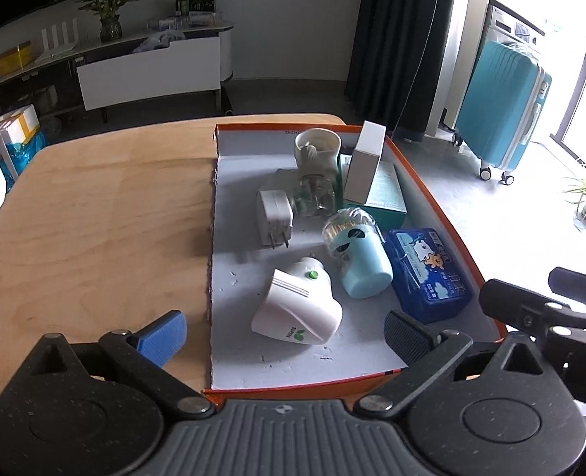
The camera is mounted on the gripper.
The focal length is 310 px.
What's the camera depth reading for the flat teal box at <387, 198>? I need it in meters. 0.312
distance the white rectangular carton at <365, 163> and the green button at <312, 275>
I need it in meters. 0.122
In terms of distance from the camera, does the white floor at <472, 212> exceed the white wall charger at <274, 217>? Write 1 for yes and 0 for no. 1
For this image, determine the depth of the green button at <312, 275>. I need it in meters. 0.217
